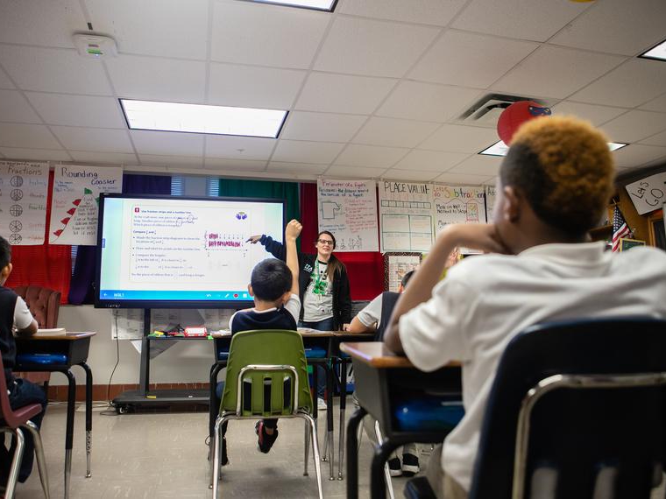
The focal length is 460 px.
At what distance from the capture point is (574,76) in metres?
3.03

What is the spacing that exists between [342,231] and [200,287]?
1.55 m

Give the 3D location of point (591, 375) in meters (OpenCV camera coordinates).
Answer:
(0.37, 0.18, 0.67)

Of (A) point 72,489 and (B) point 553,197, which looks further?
(A) point 72,489

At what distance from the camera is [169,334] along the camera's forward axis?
4169mm

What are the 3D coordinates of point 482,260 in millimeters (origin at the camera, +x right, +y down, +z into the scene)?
(234, 17, 738)

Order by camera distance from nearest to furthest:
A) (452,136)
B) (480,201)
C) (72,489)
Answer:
(72,489)
(452,136)
(480,201)

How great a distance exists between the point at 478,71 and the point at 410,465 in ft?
7.71

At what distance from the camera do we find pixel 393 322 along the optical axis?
97 cm

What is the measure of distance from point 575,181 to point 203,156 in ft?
13.4

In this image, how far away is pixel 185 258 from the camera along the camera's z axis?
4.23m

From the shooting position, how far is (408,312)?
0.89 metres

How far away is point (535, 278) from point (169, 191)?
455 cm

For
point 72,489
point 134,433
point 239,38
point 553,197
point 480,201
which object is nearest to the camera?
point 553,197

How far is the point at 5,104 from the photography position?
3253mm

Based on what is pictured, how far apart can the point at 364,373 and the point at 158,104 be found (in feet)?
9.75

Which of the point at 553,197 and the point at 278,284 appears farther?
the point at 278,284

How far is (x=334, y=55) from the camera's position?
274 centimetres

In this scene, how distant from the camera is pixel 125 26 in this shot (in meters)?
2.42

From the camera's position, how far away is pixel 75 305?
4.41 metres

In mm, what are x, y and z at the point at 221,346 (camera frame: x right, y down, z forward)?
(-541, 468, 2230)

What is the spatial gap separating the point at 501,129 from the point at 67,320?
13.7 ft
